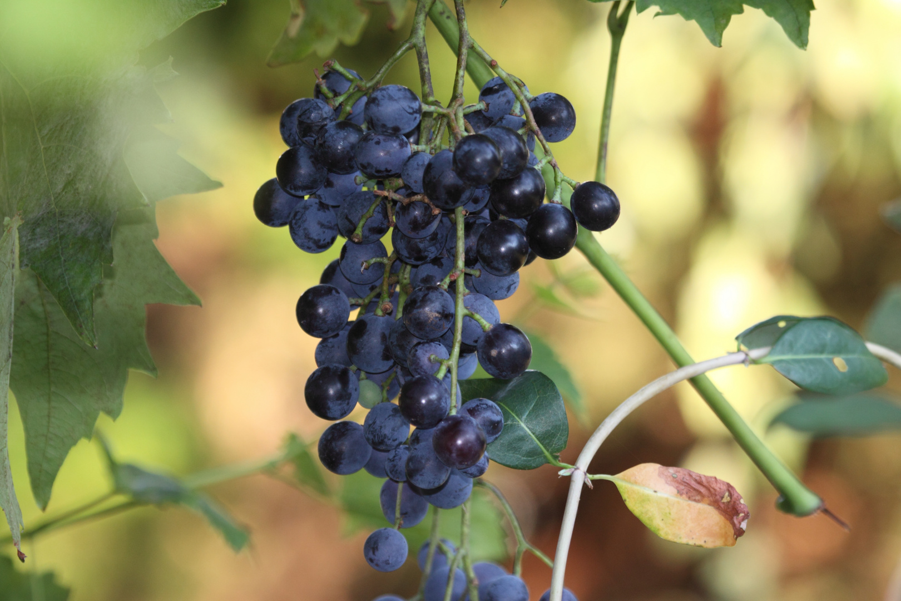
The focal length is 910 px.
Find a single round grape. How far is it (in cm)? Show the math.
Pixel: (444, 182)
Endpoints: (435, 154), (453, 208)
Span in the image = √((453 - 435)² + (208 - 154)²) = 57 px
Real span ≈ 1.2 cm
Depth = focal length × real span / span in the image = 910 × 1.2 / 57 = 19.2 cm
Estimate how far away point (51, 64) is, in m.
0.195
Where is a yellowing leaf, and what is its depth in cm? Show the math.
Pixel: (683, 505)
Endpoints: (611, 477), (744, 526)
Span in the image = √((744 - 611)² + (526 - 477)²) = 142 px
Real span ≈ 3.2 cm
Depth = focal length × real span / span in the image = 910 × 3.2 / 142 = 20.5 cm
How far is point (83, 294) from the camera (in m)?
0.196
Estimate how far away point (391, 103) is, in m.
0.195
